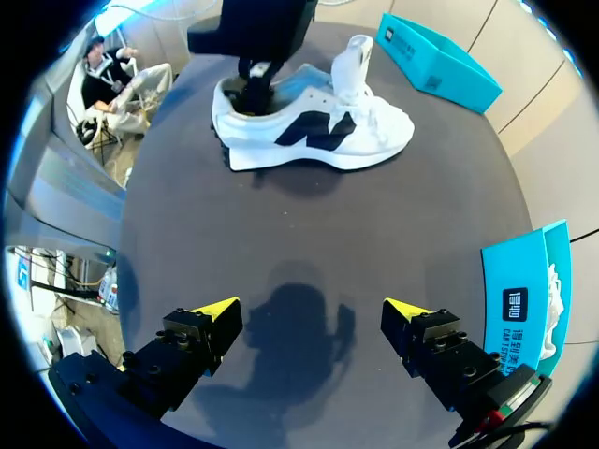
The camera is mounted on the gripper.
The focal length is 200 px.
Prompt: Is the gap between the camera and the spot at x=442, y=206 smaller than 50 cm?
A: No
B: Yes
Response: B: Yes

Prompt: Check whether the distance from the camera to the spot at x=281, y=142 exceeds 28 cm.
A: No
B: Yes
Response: A: No

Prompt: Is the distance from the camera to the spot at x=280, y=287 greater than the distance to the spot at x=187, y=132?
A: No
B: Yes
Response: A: No

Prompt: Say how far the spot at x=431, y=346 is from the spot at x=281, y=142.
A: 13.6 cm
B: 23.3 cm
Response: B: 23.3 cm

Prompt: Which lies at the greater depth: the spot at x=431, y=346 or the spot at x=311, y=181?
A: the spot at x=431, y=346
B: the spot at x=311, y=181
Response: B: the spot at x=311, y=181

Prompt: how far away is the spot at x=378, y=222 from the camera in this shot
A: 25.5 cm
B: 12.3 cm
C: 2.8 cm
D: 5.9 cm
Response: A: 25.5 cm

